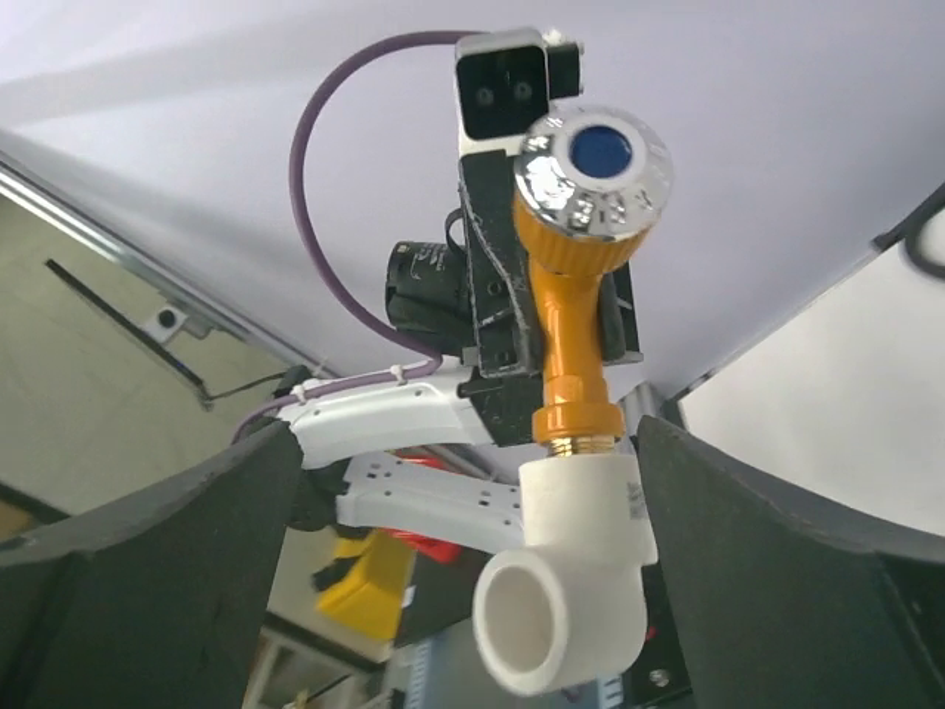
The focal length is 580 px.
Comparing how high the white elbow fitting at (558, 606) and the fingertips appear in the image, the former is lower.
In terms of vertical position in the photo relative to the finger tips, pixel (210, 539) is further down.
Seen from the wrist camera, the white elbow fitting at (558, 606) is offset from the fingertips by 22 mm to the right.
